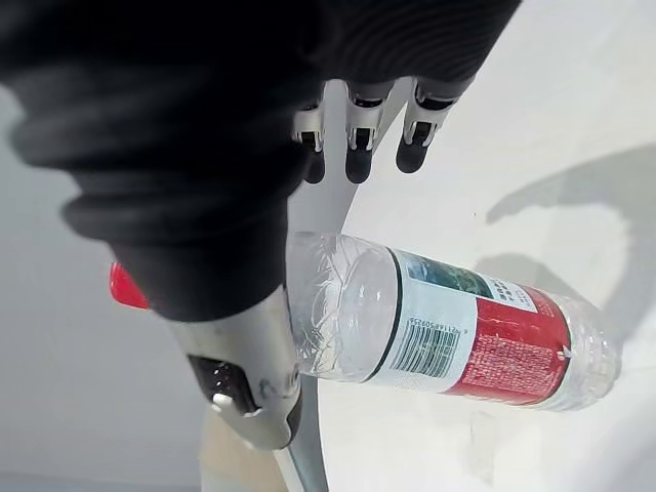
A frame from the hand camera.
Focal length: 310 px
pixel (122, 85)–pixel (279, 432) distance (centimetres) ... 8
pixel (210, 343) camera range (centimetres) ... 7
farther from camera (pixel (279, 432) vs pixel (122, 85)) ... pixel (279, 432)
